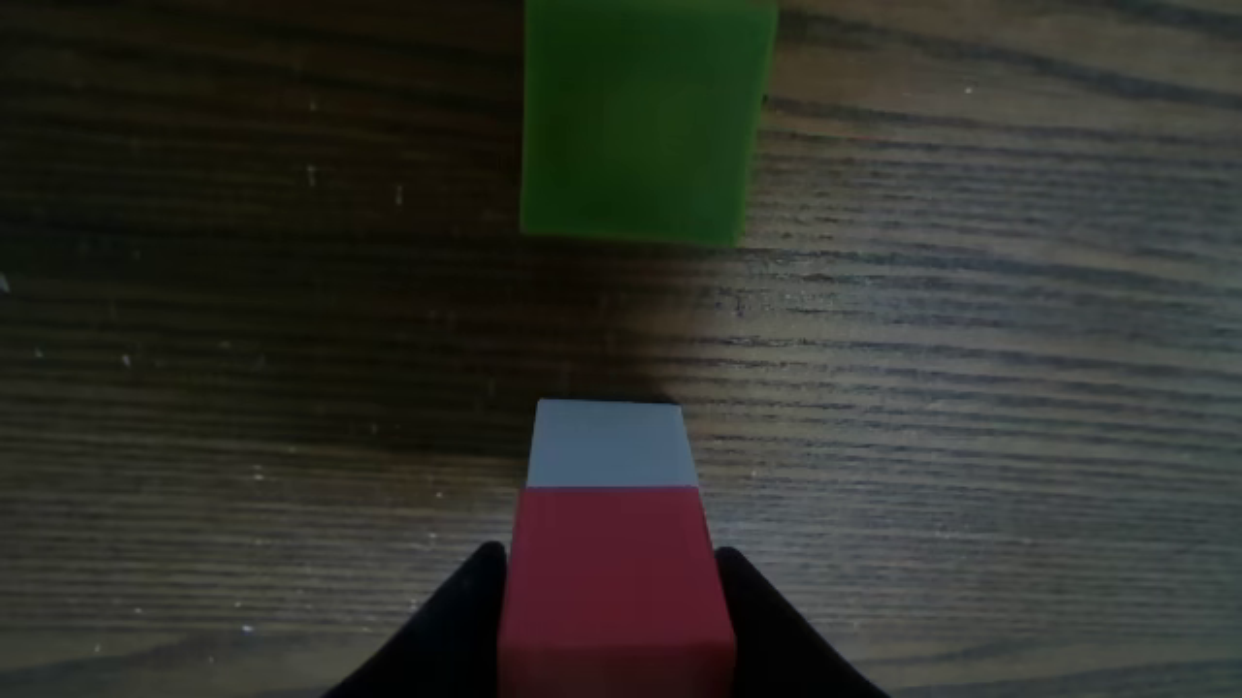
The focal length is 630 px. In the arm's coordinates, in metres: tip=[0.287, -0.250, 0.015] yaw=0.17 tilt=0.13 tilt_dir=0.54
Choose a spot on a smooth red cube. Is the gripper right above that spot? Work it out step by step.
Smooth red cube: pixel (616, 563)
Spot straight below the gripper: (601, 482)
Gap right in the picture: about 0.000 m
Gap up in the picture: about 0.017 m (measured parallel to the ground, though from here the point appears below the landing spot)
Picture right, in the arm's axes = (cos(yaw), sin(yaw)) = (cos(0.17), sin(0.17)) = (0.986, 0.169)
Picture up, in the arm's axes = (-sin(yaw), cos(yaw)) = (-0.169, 0.986)
Move = gap right * picture right + gap up * picture up = 0.000 * (0.986, 0.169) + 0.017 * (-0.169, 0.986) = (-0.003, 0.017) m
New position = tip + move = (0.287, -0.250) + (-0.003, 0.017) = (0.284, -0.233) m
Length of the move = sqrt((-0.003)^2 + 0.017^2) = 0.017 m
Lined up (within 0.02 m)? 0.017 < 0.02, so yes
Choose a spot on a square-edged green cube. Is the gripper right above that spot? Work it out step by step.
Square-edged green cube: pixel (641, 117)
Spot straight below the gripper: (601, 482)
Gap right in the picture: about 0.004 m
Gap up in the picture: about 0.067 m
Picture right, in the arm's axes = (cos(yaw), sin(yaw)) = (cos(0.17), sin(0.17)) = (0.986, 0.169)
Picture up, in the arm's axes = (-sin(yaw), cos(yaw)) = (-0.169, 0.986)
Move = gap right * picture right + gap up * picture up = 0.004 * (0.986, 0.169) + 0.067 * (-0.169, 0.986) = (-0.007, 0.067) m
New position = tip + move = (0.287, -0.250) + (-0.007, 0.067) = (0.280, -0.183) m
Length of the move = sqrt((-0.007)^2 + 0.067^2) = 0.067 m
Lined up (within 0.02 m)? 0.067 >= 0.02, so no
